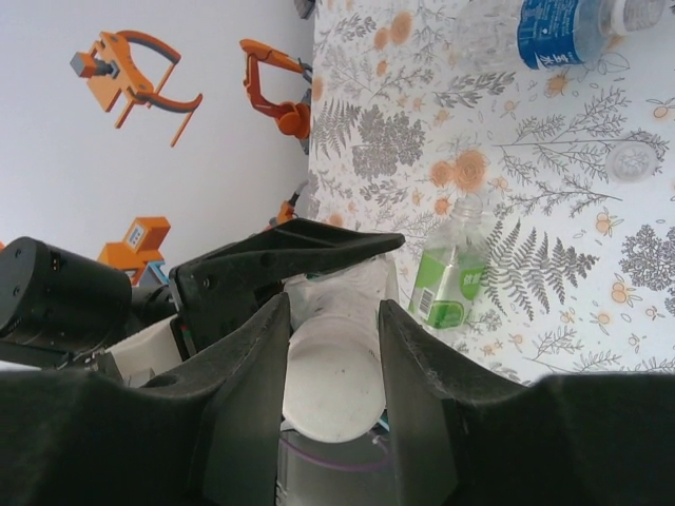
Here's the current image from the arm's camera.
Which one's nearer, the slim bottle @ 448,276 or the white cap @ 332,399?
the white cap
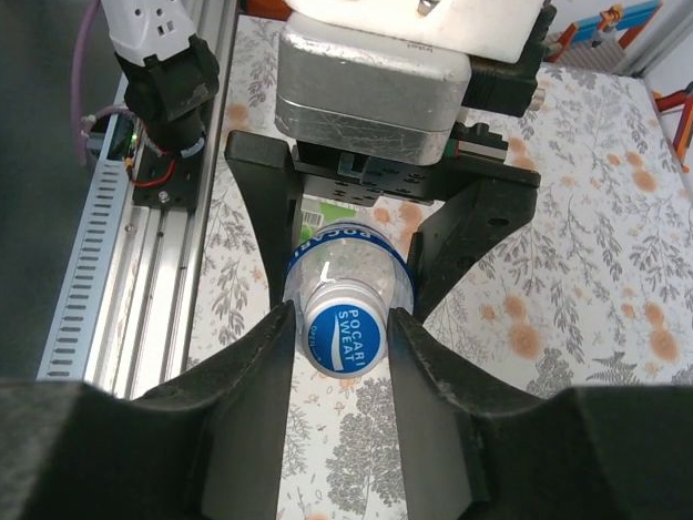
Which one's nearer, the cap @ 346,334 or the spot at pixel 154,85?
the cap @ 346,334
